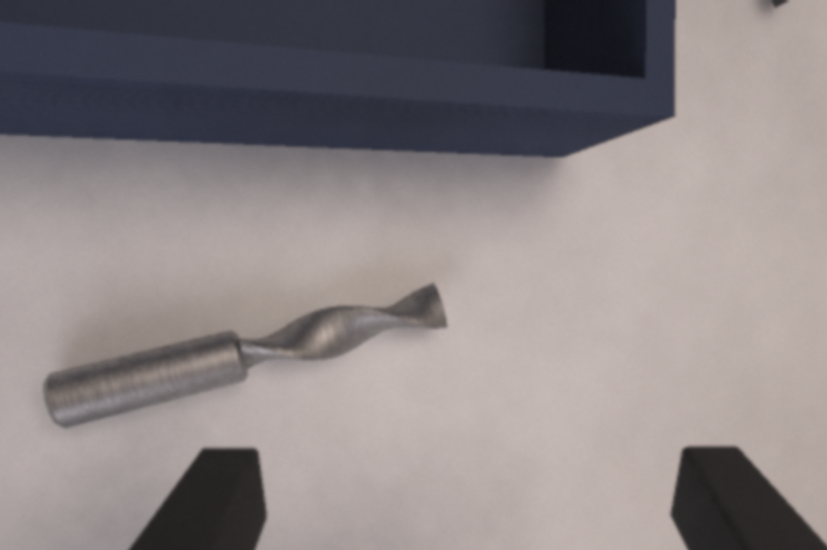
The forward offset of the drill bit @ column 225, row 358 from the gripper's fingertips along the gripper's pointing direction is 40 millimetres.
The horizontal offset in the image from the tool tip to the drill bit @ column 225, row 358 is 49 millimetres to the left.
The distance from the fingertips to the spot at pixel column 232, row 55 is 76 millimetres.
Measured at the fingertips, my distance to the spot at pixel column 512, row 35 is 113 millimetres.
